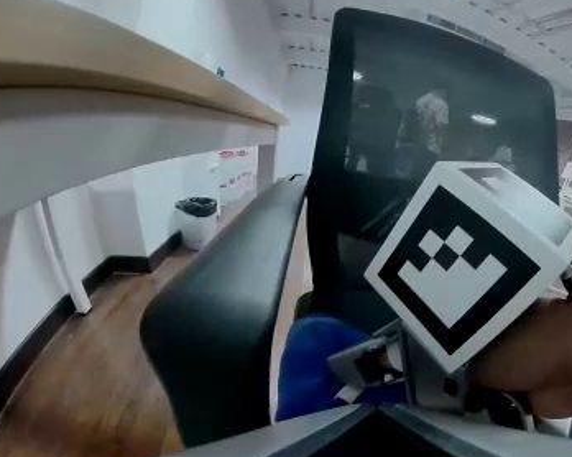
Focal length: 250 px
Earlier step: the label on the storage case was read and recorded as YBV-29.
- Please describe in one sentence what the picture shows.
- The picture shows a black office chair beside a desk in a room with white walls and a wooden floor, with a white cube bearing a black-and-white marker in the foreground and a lined waste bin in the background.
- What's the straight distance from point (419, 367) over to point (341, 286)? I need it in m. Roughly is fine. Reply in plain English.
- They're about 0.35 m apart.
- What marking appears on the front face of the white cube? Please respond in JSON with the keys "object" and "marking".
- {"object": "white cube", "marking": "black-and-white square fiducial pattern"}
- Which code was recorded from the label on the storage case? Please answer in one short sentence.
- The recorded code was YBV-29.
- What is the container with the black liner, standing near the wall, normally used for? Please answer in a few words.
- Holding rubbish.
